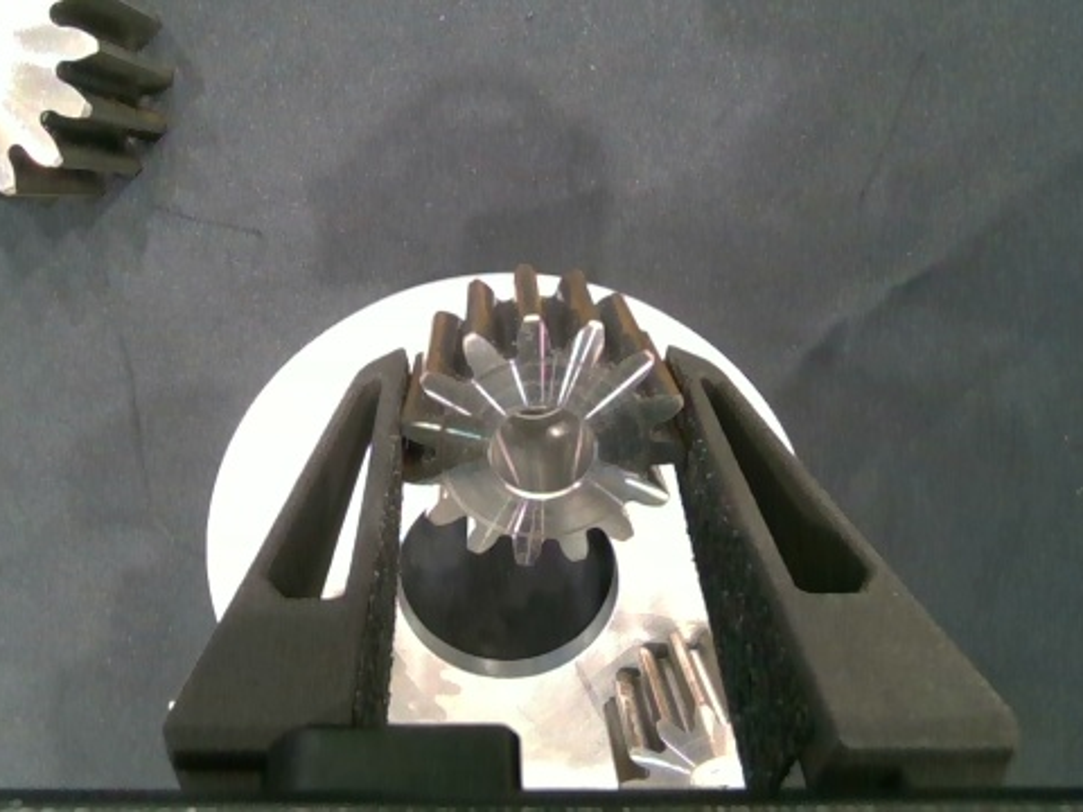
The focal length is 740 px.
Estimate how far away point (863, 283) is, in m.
0.15
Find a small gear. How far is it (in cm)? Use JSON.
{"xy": [538, 427], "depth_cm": 10.6}
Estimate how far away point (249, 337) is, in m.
0.16
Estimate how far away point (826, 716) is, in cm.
6.5
